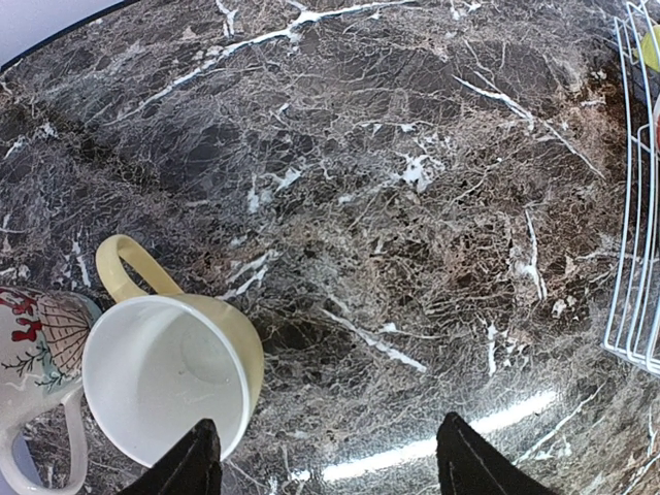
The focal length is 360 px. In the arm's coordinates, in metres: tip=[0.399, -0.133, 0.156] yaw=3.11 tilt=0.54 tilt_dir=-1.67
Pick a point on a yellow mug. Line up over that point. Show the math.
Yellow mug: pixel (170, 383)
Where the gripper would land: (320, 354)
Error right in the image ≈ -0.096 m
Error up in the image ≈ -0.014 m
Image right, in the arm's axes = (cos(yaw), sin(yaw)) = (cos(3.11), sin(3.11)) = (-1.000, 0.032)
Image up, in the arm's axes = (-sin(yaw), cos(yaw)) = (-0.032, -1.000)
Move = error right * image right + error up * image up = -0.096 * (-1.000, 0.032) + (-0.014) * (-0.032, -1.000) = (0.096, 0.011) m
Goal = tip + move = (0.399, -0.133) + (0.096, 0.011) = (0.495, -0.122) m
Length of the move = sqrt(0.096^2 + 0.011^2) = 0.097 m
Already lined up (within 0.02 m)? 0.097 >= 0.02, so no
